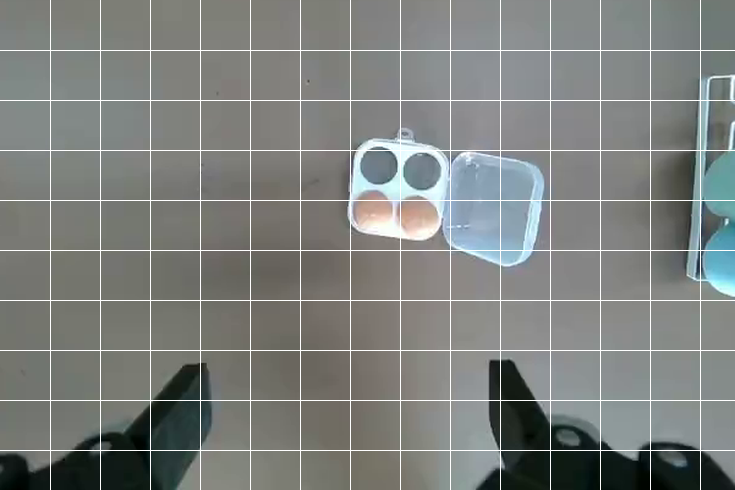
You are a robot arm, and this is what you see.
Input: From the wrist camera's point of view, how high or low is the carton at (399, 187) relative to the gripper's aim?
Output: 2.6 centimetres up.
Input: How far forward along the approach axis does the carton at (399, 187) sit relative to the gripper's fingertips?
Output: 35.7 centimetres.
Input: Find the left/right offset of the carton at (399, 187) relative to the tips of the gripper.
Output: 2.8 centimetres to the right.
